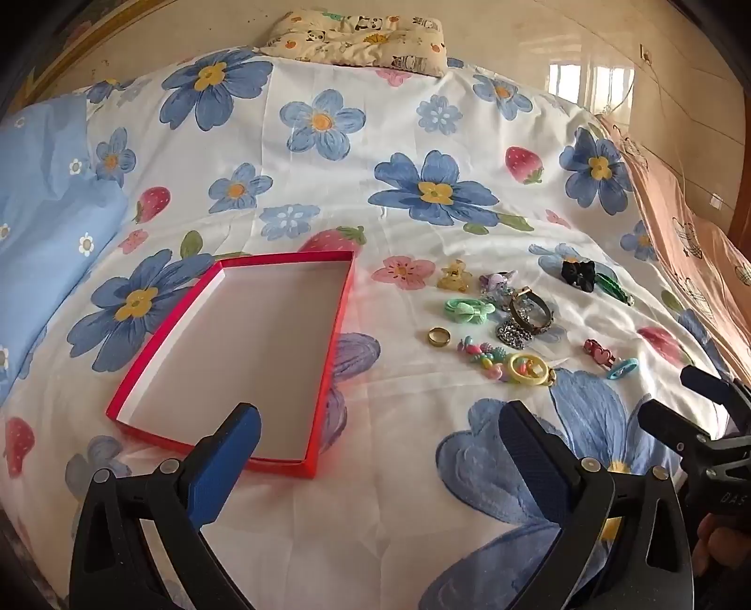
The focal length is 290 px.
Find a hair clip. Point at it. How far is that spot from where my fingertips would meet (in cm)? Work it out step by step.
Where the fingertips would meet: at (379, 396), depth ≈ 13.1 cm
Hair clip: at (463, 310), depth ≈ 29.3 cm
Ahead = object depth - fingertip depth = 29.3 - 13.1 = 16.2 cm
Right of the fingertips ≈ 8.6 cm
Down from the fingertips ≈ -4.6 cm
Total distance = √(ahead² + right² + down²) = √(16.2² + 8.6² + (-4.6)²) = 18.9 cm
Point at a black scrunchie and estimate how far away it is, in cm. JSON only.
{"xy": [577, 274], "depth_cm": 35.5}
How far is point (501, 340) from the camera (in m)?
0.286
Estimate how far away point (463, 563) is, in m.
0.119
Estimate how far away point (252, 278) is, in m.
0.383
